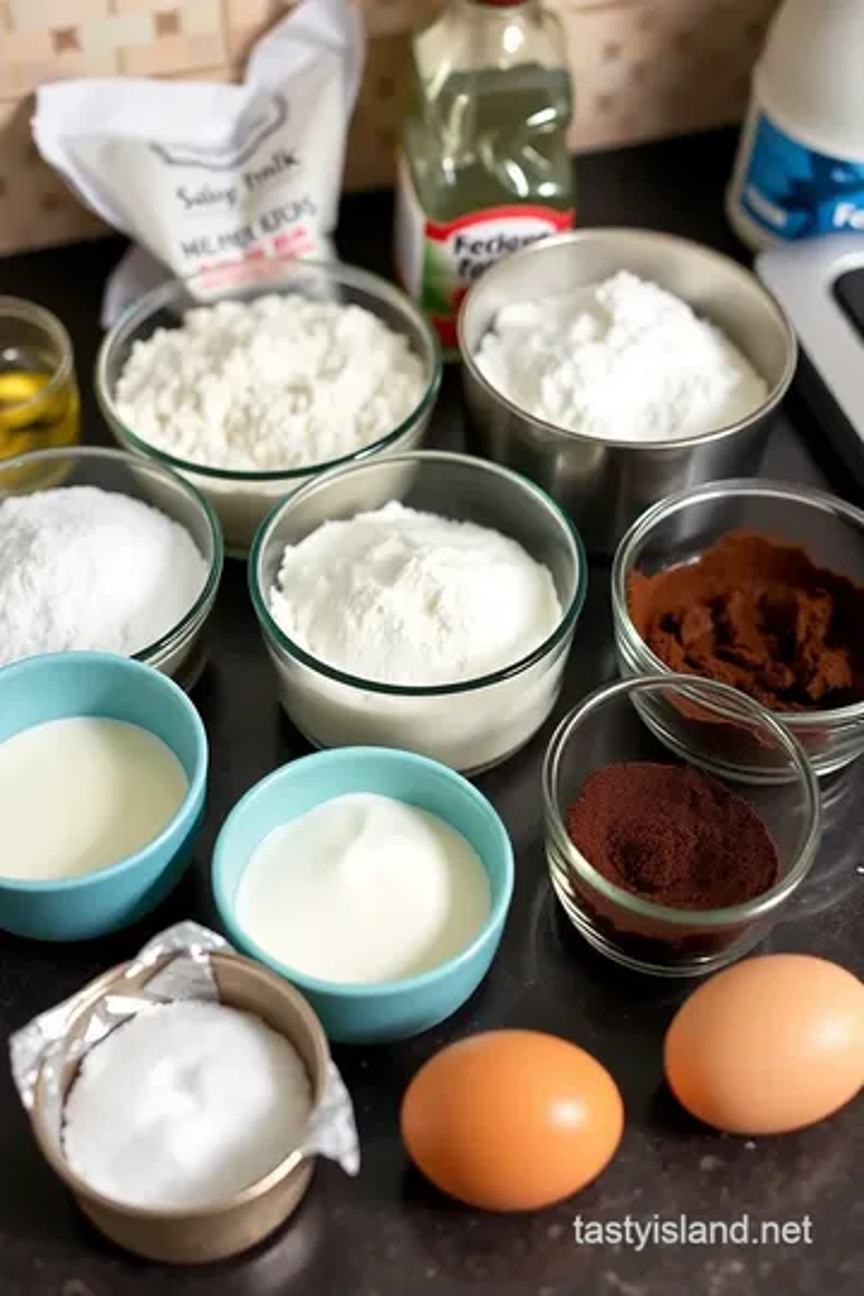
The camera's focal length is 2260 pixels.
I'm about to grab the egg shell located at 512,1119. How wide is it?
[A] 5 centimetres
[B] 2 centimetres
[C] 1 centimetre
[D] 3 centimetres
[A]
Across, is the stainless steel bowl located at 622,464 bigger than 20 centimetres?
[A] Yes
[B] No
[B]
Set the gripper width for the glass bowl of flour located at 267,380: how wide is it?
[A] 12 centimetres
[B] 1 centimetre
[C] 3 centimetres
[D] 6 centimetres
[A]
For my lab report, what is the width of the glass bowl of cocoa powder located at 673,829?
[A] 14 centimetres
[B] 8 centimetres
[B]
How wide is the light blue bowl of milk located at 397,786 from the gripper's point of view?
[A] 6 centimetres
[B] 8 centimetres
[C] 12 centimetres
[B]
